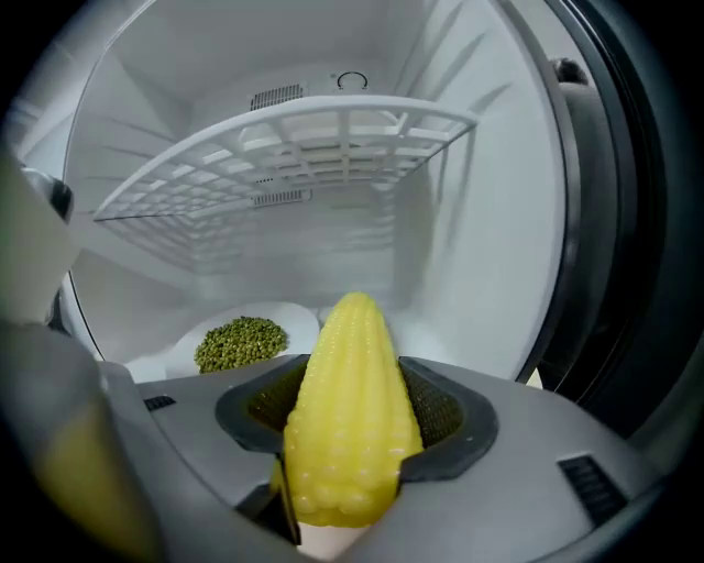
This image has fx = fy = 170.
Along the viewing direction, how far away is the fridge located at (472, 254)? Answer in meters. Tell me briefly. Its depth is about 0.083 meters.
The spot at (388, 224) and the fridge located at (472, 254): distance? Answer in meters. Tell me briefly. That's roughly 0.161 meters.
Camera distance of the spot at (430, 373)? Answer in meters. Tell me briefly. It's about 0.071 meters away.
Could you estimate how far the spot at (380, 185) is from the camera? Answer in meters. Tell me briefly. It's roughly 0.218 meters from the lens.
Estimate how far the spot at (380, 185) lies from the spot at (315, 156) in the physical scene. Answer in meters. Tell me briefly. roughly 0.136 meters
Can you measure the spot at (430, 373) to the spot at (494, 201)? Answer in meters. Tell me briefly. About 0.090 meters.
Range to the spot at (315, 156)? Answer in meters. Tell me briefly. Approximately 0.107 meters.
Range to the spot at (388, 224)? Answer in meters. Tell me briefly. Maybe 0.230 meters.
